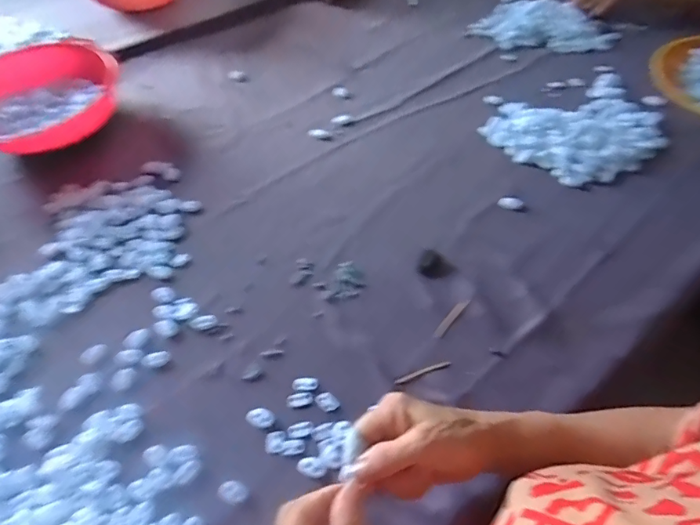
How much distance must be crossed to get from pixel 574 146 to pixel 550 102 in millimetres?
135

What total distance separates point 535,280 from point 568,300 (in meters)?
0.044

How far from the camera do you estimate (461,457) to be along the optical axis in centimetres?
33.8

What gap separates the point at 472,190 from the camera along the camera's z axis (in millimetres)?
635

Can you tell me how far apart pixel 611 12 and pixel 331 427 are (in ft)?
3.002

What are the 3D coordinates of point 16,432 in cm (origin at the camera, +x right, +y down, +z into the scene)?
(-32.1, 16.4, 44.0)

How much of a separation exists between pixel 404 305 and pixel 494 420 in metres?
0.185

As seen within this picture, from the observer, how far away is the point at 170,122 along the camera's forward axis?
701mm

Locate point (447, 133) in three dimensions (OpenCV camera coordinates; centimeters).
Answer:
(14.5, -19.1, 67.4)

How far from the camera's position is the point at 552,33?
2.687ft

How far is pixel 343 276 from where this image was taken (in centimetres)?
54.5

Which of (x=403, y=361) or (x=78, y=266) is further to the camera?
(x=78, y=266)

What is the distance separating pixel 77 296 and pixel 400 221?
15.68 inches

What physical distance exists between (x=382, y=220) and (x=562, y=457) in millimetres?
356

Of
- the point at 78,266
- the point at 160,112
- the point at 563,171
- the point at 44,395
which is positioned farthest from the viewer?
the point at 160,112

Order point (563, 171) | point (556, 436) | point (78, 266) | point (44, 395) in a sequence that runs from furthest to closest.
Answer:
point (563, 171)
point (78, 266)
point (44, 395)
point (556, 436)

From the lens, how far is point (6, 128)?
0.673 m

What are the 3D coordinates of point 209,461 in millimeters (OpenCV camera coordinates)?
(-131, 186, 426)

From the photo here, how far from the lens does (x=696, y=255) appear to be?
0.854 meters

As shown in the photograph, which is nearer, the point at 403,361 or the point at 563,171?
the point at 403,361

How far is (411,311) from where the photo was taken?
1.676 ft

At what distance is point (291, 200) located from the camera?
63.3 cm
